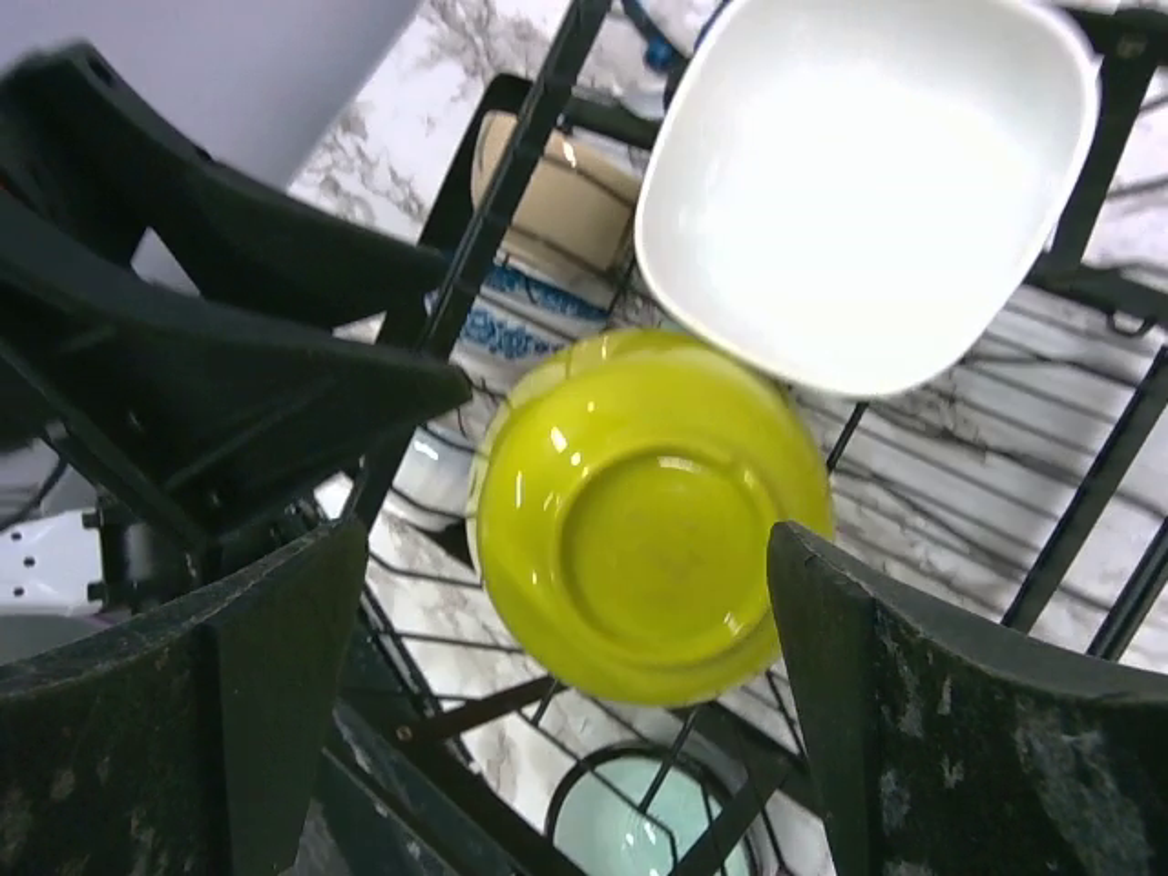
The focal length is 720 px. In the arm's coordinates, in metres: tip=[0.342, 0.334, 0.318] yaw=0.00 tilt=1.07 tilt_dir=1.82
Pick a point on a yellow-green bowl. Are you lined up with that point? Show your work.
Yellow-green bowl: pixel (643, 464)
Going straight down, the gripper lands at: (636, 538)
Gap right in the image ≈ 0.004 m
Gap up in the image ≈ 0.019 m
Image right, in the arm's axes = (cos(yaw), sin(yaw)) = (cos(0.00), sin(0.00)) = (1.000, 0.000)
Image up, in the arm's axes = (-sin(yaw), cos(yaw)) = (0.000, 1.000)
Move = gap right · image right + gap up · image up = 0.004 · (1.000, 0.000) + 0.019 · (0.000, 1.000) = (0.004, 0.019) m
Target = tip + move = (0.342, 0.334) + (0.004, 0.019) = (0.346, 0.353) m
Length of the move = √(0.004² + 0.019²) = 0.019 m
Lined up (within 0.02 m)? 0.019 < 0.02, so yes
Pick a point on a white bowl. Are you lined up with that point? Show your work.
White bowl: pixel (865, 165)
Going straight down, the gripper lands at: (636, 538)
Gap right in the image ≈ 0.062 m
Gap up in the image ≈ 0.106 m
Image right, in the arm's axes = (cos(yaw), sin(yaw)) = (cos(0.00), sin(0.00)) = (1.000, 0.000)
Image up, in the arm's axes = (-sin(yaw), cos(yaw)) = (0.000, 1.000)
Move = gap right · image right + gap up · image up = 0.062 · (1.000, 0.000) + 0.106 · (0.000, 1.000) = (0.062, 0.106) m
Target = tip + move = (0.342, 0.334) + (0.062, 0.106) = (0.404, 0.440) m
Length of the move = √(0.062² + 0.106²) = 0.123 m
Lined up (within 0.02 m)? 0.123 ≥ 0.02, so no
